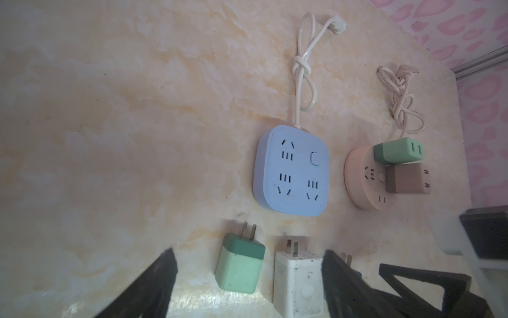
- If the two objects were actually the same size, which would look smaller in the image, the brown charger @ (x=407, y=179) or the green charger @ (x=239, y=269)?
(A) the brown charger
(B) the green charger
- (A) the brown charger
- If someone denied that the green charger @ (x=239, y=269) is nearer the camera than the brown charger @ (x=407, y=179), would they be wrong or right?
(A) wrong
(B) right
- (A) wrong
- With pixel rows counted downward from the top edge, which has the larger row number, the brown charger @ (x=407, y=179) or the green charger @ (x=239, y=269)?
(A) the green charger
(B) the brown charger
- (A) the green charger
- If a strip of tape covers one side edge of the picture far enough to hide the brown charger @ (x=407, y=179) but not the blue strip @ (x=291, y=170), which edge is it on: right or left?
(A) right
(B) left
- (A) right
- If you guide a person sharing the camera's view toward the pink strip @ (x=360, y=189) by clock directions, with 12 straight ahead, is it closer to 9 o'clock or 3 o'clock?
(A) 3 o'clock
(B) 9 o'clock
- (A) 3 o'clock
- If the camera rolled a half turn around its lens axis, which side of the image would the pink strip @ (x=360, y=189) be on, left or right?
(A) left
(B) right
- (A) left
